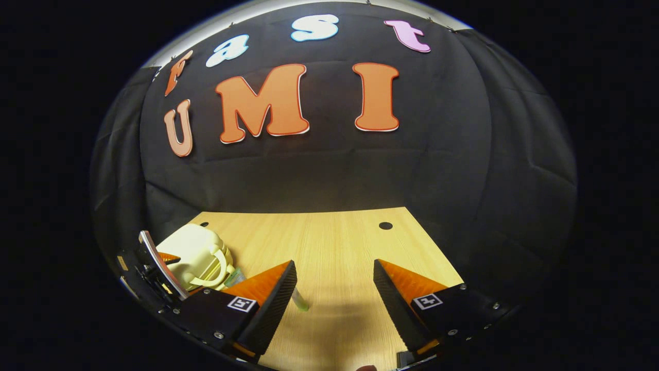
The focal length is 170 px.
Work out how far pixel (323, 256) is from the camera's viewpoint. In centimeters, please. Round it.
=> I'd estimate 48 centimeters.
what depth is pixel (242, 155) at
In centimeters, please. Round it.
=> I'd say 59 centimeters.
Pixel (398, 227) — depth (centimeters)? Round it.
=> Around 59 centimeters.
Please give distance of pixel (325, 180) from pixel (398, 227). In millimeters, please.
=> 360 millimeters or so.
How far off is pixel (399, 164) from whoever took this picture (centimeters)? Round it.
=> Close to 62 centimeters.
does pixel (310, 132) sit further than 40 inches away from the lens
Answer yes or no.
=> No
